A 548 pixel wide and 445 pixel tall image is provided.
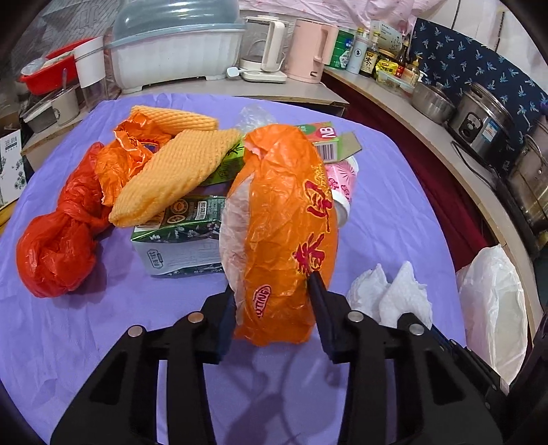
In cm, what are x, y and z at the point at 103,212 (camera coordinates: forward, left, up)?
(14.7, 15.7, 0.9)

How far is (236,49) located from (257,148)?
0.58 meters

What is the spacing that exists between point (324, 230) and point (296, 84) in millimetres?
655

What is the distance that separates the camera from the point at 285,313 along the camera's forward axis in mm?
107

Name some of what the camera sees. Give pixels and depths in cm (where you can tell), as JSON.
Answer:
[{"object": "knotted red bag", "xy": [58, 246]}, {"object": "white paper towel", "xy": [404, 294], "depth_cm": 14.0}, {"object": "tea carton", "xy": [178, 236], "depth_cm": 12.2}, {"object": "covered dish rack", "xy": [178, 51]}, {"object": "purple tablecloth", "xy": [69, 342]}, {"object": "crinkled orange plastic bag", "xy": [284, 212], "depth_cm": 10.6}]

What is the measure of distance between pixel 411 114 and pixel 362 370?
0.73 m

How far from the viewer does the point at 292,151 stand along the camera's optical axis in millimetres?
118

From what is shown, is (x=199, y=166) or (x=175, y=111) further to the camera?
(x=175, y=111)

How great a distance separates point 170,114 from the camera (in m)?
0.20

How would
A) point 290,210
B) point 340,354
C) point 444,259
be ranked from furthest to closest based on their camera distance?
point 444,259 → point 290,210 → point 340,354

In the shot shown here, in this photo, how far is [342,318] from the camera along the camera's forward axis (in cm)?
7.6

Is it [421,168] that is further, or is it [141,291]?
[421,168]

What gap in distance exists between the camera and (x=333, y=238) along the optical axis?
13.6 cm

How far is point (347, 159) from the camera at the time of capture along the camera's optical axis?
0.21 meters

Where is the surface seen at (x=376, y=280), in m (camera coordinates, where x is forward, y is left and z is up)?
(0.155, -0.084, -0.048)

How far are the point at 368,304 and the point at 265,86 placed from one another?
0.61 m

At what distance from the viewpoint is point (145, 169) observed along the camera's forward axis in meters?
0.14

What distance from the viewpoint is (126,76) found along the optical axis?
1.193ft
